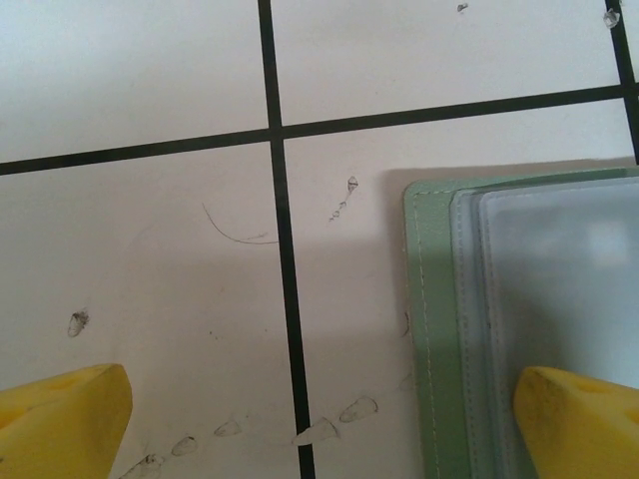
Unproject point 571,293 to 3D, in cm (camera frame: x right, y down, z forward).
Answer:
(6.4, 1.3, 9.8)

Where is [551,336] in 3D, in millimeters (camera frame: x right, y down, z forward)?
(58, 24, 98)

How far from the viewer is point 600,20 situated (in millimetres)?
111

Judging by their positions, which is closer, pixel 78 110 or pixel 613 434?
pixel 613 434

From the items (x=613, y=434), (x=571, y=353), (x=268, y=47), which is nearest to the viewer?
(x=613, y=434)

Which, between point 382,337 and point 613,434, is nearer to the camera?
point 613,434

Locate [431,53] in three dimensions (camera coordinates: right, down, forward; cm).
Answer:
(3.3, -5.5, 11.4)

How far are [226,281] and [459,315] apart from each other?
0.209 ft

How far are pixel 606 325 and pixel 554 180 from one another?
0.04 meters

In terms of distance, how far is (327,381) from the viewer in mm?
107

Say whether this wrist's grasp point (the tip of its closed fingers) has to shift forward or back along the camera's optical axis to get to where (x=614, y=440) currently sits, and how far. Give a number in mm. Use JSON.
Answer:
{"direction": "back", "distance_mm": 29}

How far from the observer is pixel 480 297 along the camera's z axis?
101mm

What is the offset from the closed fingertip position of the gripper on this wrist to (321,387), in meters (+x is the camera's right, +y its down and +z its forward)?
(0.000, 0.005, 0.013)

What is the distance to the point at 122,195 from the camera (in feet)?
0.38

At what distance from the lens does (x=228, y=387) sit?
4.27 inches

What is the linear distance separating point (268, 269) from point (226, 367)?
29 mm

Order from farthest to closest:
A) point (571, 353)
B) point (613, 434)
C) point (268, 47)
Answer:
point (268, 47) > point (571, 353) > point (613, 434)

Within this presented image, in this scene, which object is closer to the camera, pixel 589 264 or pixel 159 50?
pixel 589 264

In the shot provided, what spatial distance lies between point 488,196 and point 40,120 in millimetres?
135

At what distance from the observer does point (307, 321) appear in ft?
0.36

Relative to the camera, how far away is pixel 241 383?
0.356ft

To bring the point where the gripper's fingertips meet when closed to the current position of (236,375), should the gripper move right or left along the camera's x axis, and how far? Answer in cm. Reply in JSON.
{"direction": "left", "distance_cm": 2.4}

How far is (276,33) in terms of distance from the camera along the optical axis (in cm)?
11.8

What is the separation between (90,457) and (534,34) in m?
0.15

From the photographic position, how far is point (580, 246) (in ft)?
0.33

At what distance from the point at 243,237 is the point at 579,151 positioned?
0.317 ft

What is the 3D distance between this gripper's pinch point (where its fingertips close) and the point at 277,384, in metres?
0.02
